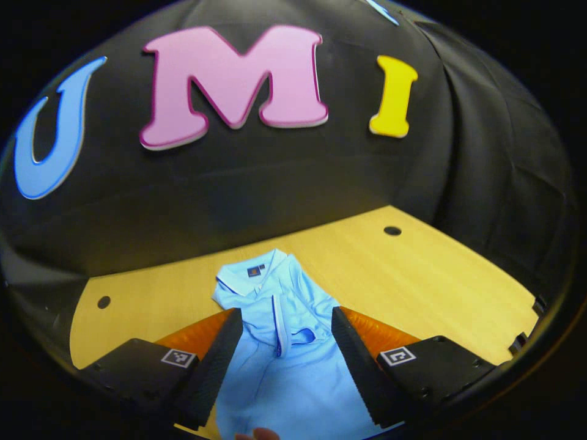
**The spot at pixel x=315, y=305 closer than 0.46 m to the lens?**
Yes.

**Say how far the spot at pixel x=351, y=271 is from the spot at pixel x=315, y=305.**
0.127 m.

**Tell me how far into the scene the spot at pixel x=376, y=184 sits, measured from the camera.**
0.541 m.

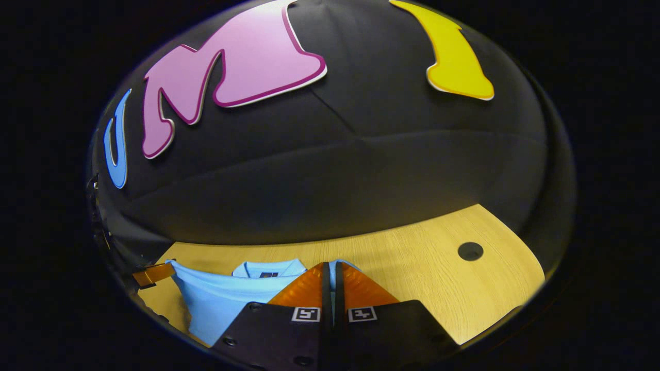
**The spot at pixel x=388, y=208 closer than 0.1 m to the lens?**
No.

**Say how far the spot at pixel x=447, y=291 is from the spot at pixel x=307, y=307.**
0.236 m.

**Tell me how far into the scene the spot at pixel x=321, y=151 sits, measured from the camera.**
0.222 m.

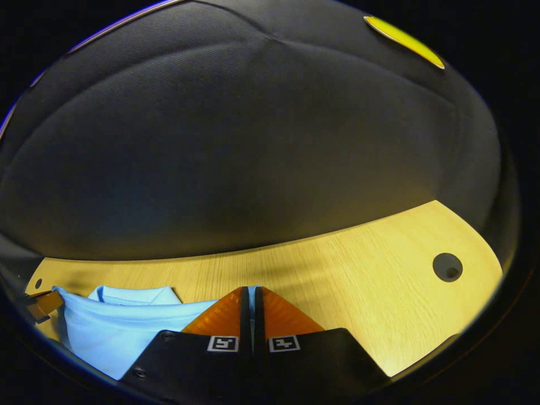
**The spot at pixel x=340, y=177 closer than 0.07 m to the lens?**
No.

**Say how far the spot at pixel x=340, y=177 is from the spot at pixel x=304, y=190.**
0.038 m.

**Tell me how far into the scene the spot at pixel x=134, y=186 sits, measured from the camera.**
0.121 m.

